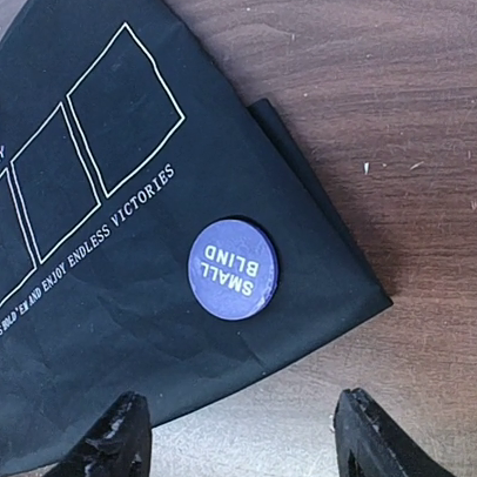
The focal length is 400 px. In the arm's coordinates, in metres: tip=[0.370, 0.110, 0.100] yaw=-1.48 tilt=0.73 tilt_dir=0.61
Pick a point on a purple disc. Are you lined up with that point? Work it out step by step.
Purple disc: pixel (232, 259)
Spot straight below the gripper: (321, 351)
Error right in the image ≈ -0.037 m
Error up in the image ≈ 0.046 m
Image right, in the arm's axes = (cos(yaw), sin(yaw)) = (cos(-1.48), sin(-1.48)) = (0.091, -0.996)
Image up, in the arm's axes = (-sin(yaw), cos(yaw)) = (0.996, 0.091)
Move = error right × image right + error up × image up = -0.037 × (0.091, -0.996) + 0.046 × (0.996, 0.091) = (0.042, 0.041) m
Goal = tip + move = (0.370, 0.110) + (0.042, 0.041) = (0.412, 0.151) m
Length of the move = √(0.042² + 0.041²) = 0.059 m
Lined up (within 0.02 m)? 0.059 ≥ 0.02, so no
